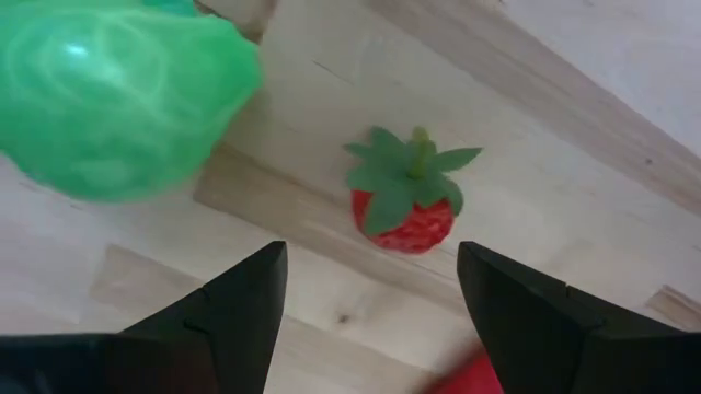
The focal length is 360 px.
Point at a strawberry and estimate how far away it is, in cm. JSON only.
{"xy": [404, 205], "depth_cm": 9.6}
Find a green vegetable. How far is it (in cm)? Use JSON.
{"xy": [115, 99], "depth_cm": 7.0}
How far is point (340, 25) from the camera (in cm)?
10.3
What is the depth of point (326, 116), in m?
0.11
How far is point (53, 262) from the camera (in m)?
0.13
